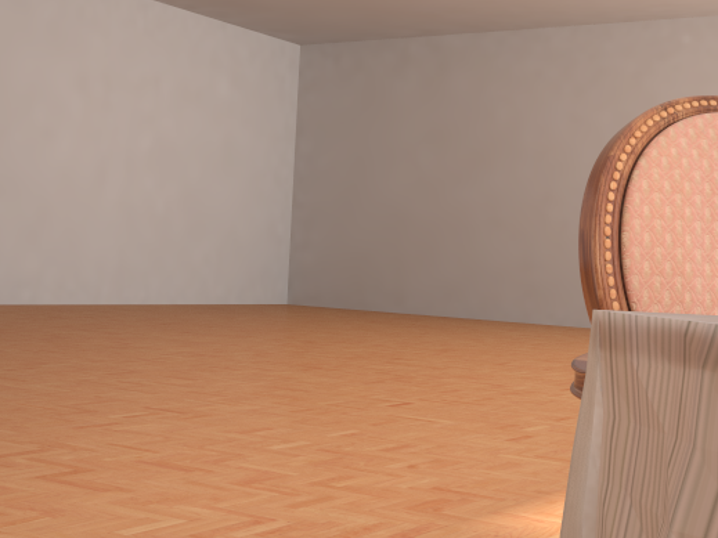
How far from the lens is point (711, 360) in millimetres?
765

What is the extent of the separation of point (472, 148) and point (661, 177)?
630 inches

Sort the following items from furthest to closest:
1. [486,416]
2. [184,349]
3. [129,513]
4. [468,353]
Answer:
1. [468,353]
2. [184,349]
3. [486,416]
4. [129,513]

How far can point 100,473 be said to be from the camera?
12.5 ft

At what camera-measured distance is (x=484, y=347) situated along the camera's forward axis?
36.5ft

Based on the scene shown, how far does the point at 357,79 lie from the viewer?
18.3 m

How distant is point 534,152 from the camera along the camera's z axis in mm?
16857

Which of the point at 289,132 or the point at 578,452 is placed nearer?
the point at 578,452

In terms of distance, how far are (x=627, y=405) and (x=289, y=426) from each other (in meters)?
4.36

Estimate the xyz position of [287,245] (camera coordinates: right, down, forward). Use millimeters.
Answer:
(-1105, -361, 18776)

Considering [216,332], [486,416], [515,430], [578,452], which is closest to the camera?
[578,452]

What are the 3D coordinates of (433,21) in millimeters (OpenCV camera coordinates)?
(1002, -3345, 16621)

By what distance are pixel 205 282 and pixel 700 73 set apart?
7048 millimetres

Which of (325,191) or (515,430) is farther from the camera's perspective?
(325,191)

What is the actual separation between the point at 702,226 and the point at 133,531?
1.99m

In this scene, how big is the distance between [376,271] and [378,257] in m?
0.20

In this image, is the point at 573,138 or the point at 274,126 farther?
the point at 274,126

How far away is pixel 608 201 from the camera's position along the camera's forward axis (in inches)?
56.9

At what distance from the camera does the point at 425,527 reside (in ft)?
11.0

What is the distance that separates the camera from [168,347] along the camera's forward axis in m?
8.97

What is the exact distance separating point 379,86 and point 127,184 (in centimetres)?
443

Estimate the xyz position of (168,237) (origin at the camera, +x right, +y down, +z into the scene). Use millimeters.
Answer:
(-2563, -426, 16326)

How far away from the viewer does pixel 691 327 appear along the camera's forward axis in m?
0.79
